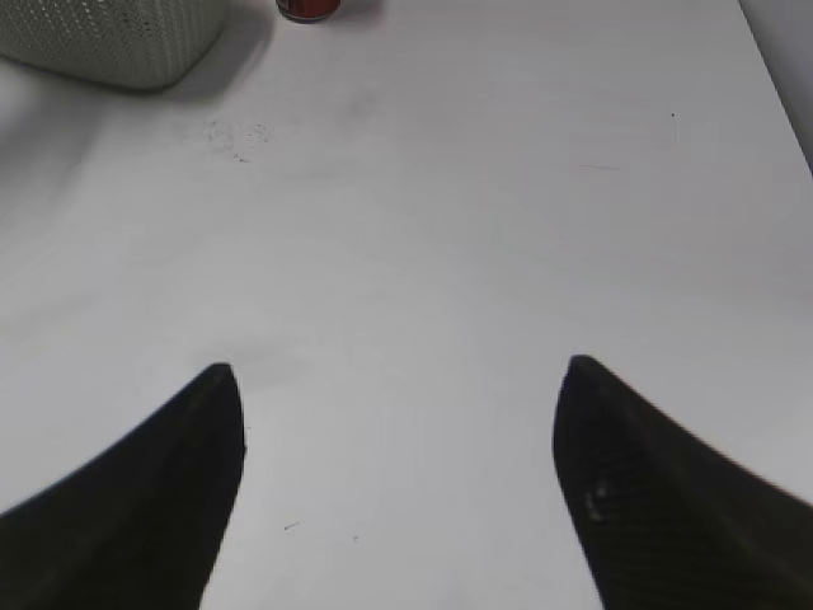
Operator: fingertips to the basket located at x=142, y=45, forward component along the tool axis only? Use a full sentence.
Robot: The fingertips would draw level with the basket located at x=142, y=45 after a forward move of 35.0cm.
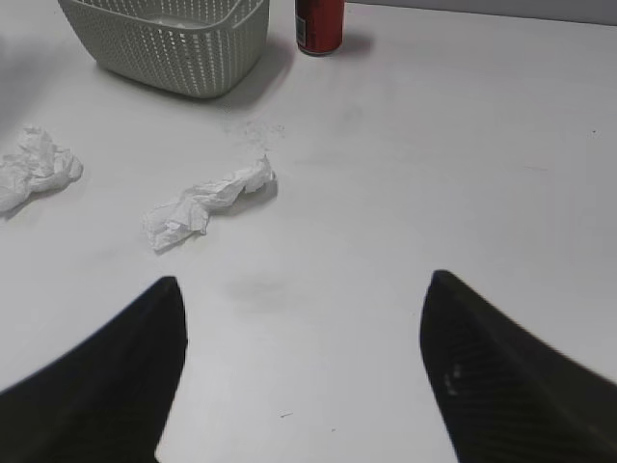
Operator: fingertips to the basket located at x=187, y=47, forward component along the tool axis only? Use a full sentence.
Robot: The fingertips would draw level with the basket located at x=187, y=47 after a forward move of 36.9cm.
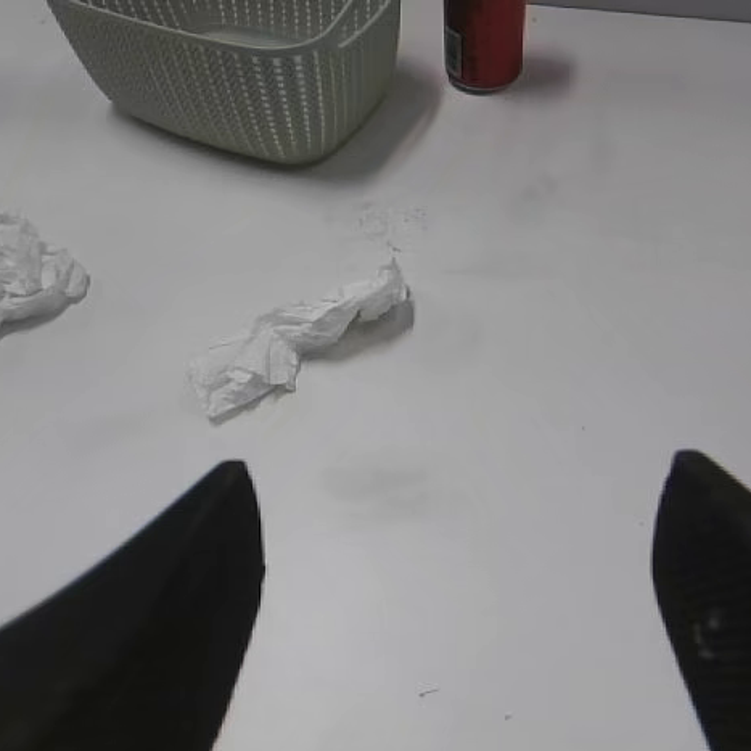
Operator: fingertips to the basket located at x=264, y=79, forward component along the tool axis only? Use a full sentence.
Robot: The fingertips would draw level with the basket located at x=264, y=79 after a forward move of 36.9cm.
